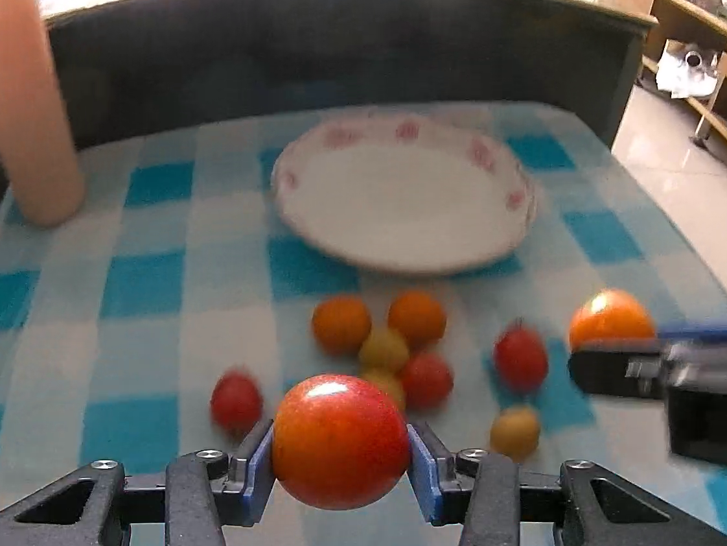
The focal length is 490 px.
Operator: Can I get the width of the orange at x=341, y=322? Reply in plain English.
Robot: Something like 32 millimetres.
